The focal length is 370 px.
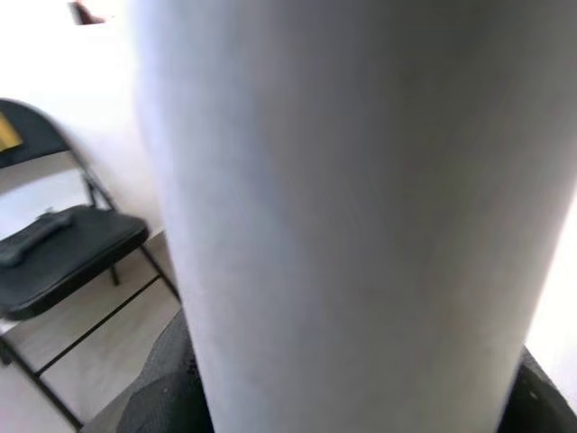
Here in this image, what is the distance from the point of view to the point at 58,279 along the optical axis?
2.522 feet

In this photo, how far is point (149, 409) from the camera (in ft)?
0.198

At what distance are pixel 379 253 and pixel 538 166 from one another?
2.3 cm

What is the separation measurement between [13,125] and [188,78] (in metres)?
1.065

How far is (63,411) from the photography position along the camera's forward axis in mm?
831

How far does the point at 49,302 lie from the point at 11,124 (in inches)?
17.43

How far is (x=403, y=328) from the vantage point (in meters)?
0.052

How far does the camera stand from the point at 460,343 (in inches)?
2.11

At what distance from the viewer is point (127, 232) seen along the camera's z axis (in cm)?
87.4

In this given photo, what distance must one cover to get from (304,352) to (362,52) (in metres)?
0.042

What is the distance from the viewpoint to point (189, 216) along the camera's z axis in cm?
5.5

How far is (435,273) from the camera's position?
0.049m

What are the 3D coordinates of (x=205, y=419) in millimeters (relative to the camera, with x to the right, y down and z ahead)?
(-15, 37, 65)

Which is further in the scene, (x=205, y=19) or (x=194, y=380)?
(x=194, y=380)

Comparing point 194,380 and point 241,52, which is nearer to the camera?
point 241,52

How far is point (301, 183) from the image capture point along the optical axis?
0.046m

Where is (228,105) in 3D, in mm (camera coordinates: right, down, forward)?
(-7, -13, 45)

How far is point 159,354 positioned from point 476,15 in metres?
0.071

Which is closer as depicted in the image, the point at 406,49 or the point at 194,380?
the point at 406,49

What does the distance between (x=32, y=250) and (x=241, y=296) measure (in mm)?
994

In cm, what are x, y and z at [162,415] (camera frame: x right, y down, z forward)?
(-2.1, 3.4, 6.0)
